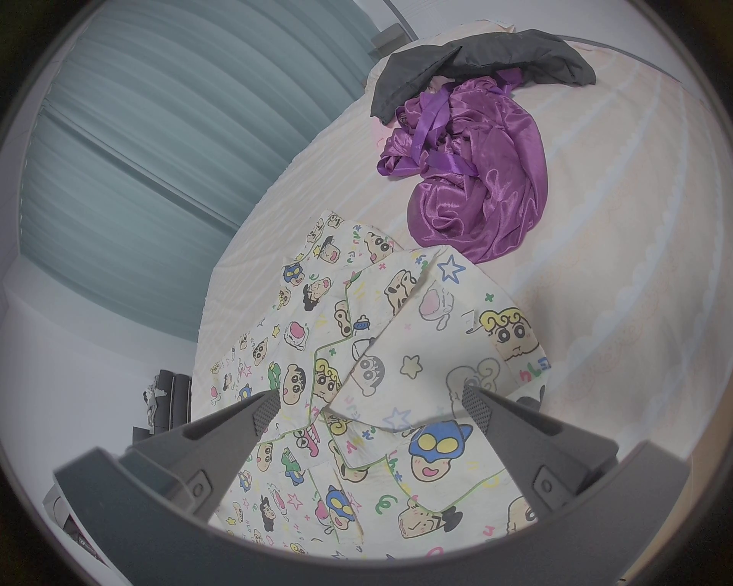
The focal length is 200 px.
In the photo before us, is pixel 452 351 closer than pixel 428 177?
Yes

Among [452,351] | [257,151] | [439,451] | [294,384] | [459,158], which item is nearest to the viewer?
[439,451]

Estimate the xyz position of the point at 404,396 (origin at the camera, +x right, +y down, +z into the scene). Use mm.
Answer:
(33, 93, 163)

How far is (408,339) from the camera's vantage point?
0.593ft

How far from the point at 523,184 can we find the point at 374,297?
0.623 feet

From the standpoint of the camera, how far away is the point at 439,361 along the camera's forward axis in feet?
0.501

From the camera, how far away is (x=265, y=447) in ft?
0.765

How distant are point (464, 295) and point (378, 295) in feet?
0.290

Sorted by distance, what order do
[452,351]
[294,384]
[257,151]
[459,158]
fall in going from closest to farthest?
[452,351] → [459,158] → [294,384] → [257,151]

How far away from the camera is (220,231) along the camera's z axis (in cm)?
125.9

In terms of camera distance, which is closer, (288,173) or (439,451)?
(439,451)

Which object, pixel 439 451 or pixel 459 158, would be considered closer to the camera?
pixel 439 451

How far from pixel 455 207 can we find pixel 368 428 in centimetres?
23.5

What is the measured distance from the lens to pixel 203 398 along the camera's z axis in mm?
497

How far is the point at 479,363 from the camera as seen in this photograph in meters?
0.130

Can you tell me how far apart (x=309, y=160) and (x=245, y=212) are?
873 mm

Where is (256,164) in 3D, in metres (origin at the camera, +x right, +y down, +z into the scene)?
(-0.734, -0.857, 1.069)

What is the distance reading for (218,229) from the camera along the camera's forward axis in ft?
4.077

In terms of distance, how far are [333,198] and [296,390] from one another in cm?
36.0

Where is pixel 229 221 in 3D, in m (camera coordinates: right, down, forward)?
(-1.028, -0.537, 1.245)

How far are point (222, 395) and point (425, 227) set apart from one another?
0.548m

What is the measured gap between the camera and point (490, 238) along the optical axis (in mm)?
153

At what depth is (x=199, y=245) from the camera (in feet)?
4.093
